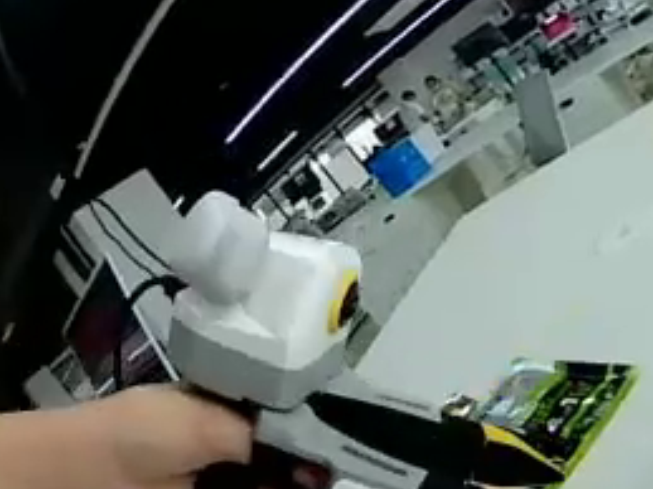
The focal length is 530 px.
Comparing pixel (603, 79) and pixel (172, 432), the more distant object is pixel (603, 79).
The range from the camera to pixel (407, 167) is 2932 mm.
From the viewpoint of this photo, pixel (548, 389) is 389 mm away.
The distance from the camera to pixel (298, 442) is 184 mm.
